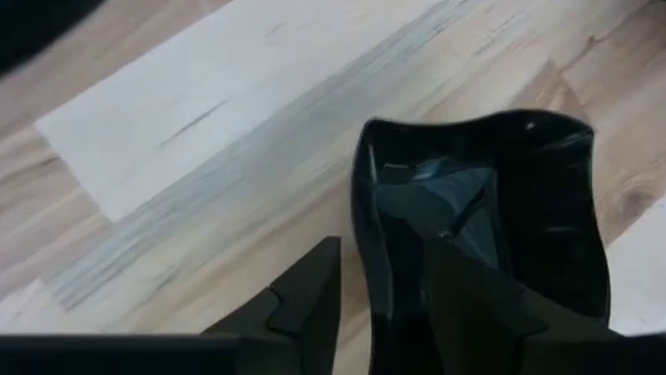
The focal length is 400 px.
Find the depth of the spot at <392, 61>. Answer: ~6.1 inches.
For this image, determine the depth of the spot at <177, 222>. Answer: ~5.5 inches.
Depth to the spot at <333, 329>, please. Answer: ~3.5 inches.
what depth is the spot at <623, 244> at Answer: ~6.7 inches.
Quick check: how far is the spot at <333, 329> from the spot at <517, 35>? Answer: ~5.7 inches.
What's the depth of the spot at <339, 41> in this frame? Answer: ~6.0 inches.
